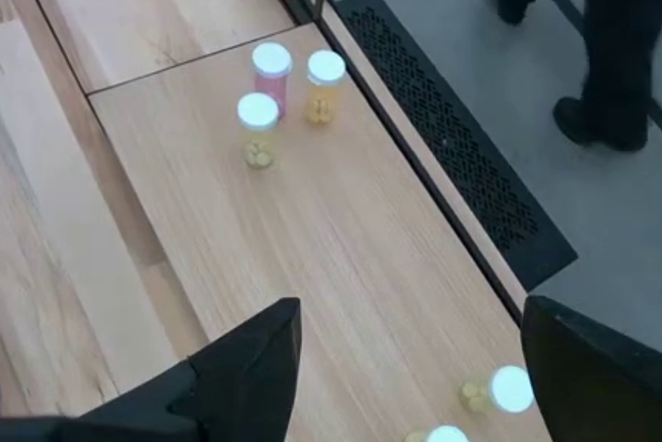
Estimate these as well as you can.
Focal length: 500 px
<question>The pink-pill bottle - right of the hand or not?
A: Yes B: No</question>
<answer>B</answer>
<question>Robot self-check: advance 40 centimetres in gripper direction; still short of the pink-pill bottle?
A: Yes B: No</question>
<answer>B</answer>
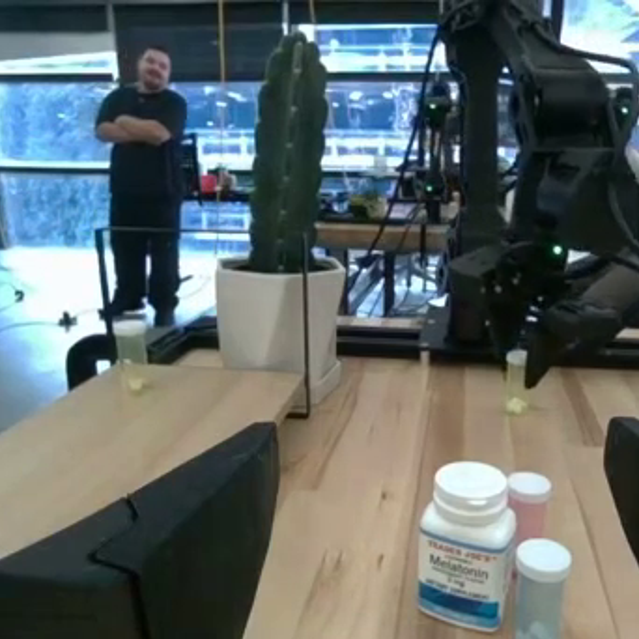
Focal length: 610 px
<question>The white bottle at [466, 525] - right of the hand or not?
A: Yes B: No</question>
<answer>A</answer>
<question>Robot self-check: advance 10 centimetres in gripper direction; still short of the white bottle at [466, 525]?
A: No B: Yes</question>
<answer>B</answer>
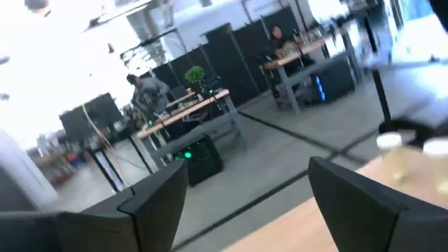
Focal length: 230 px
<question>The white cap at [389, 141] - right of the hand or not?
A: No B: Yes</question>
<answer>B</answer>
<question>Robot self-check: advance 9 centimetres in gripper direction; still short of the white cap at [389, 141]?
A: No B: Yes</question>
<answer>B</answer>
